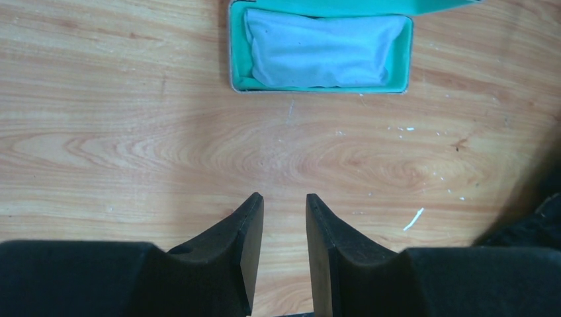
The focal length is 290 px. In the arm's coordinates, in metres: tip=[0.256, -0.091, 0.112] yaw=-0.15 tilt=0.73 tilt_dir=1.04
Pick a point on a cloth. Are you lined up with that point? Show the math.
Cloth: at (310, 52)
Where the gripper would land, going straight down: (247, 158)
Gap right in the image ≈ 0.051 m
Gap up in the image ≈ 0.090 m
Image right, in the arm's axes = (cos(yaw), sin(yaw)) = (cos(-0.15), sin(-0.15)) = (0.989, -0.149)
Image up, in the arm's axes = (-sin(yaw), cos(yaw)) = (0.149, 0.989)
Move = gap right · image right + gap up · image up = 0.051 · (0.989, -0.149) + 0.090 · (0.149, 0.989) = (0.064, 0.081) m
Goal = tip + move = (0.256, -0.091) + (0.064, 0.081) = (0.320, -0.010) m
Distance to move = √(0.064² + 0.081²) = 0.103 m
Lined up (within 0.02 m)? 0.103 ≥ 0.02, so no
